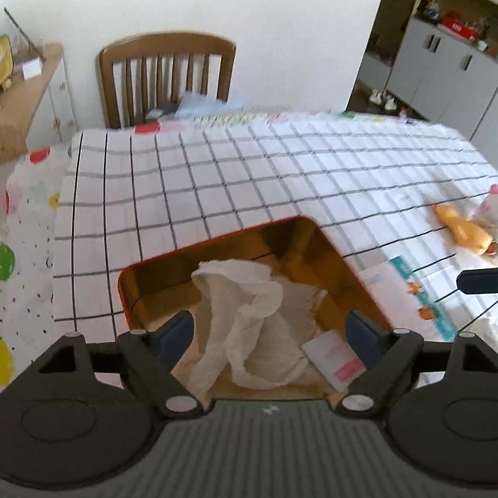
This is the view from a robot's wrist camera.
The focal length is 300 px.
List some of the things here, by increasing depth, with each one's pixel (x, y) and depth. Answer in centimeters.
1. crumpled white tissue: [214, 341]; 20.1 cm
2. brown box: [151, 291]; 25.7 cm
3. orange plush toy: [468, 234]; 36.2 cm
4. white cabinet: [53, 123]; 55.6 cm
5. wooden chair: [176, 45]; 78.0 cm
6. red box: [452, 22]; 160.9 cm
7. white cabinet: [437, 87]; 196.8 cm
8. white cabinet: [414, 57]; 203.4 cm
9. white cabinet: [373, 72]; 253.2 cm

